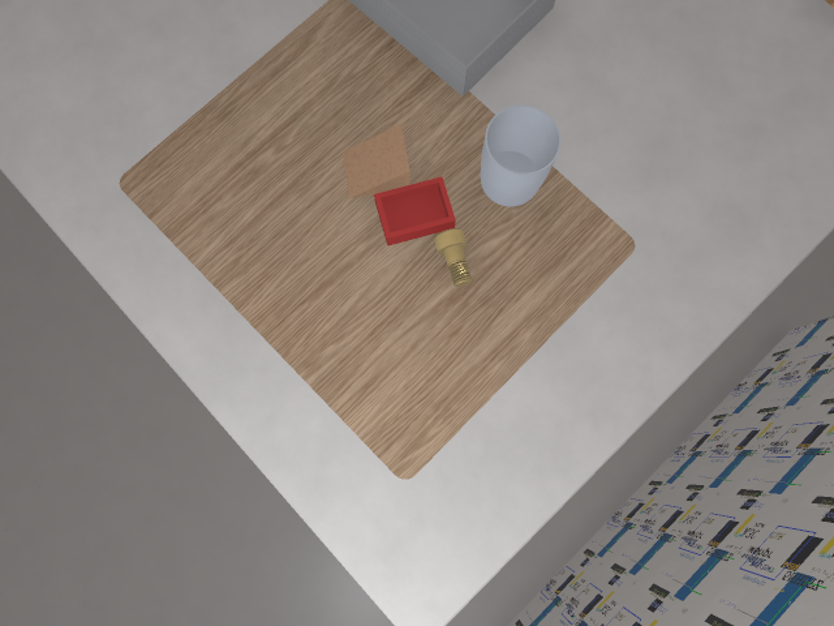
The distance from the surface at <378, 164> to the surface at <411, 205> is 2.1 inches.
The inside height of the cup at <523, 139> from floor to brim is 3.4 inches.
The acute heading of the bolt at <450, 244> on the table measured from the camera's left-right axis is 74°.
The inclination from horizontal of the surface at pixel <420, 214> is 0°.
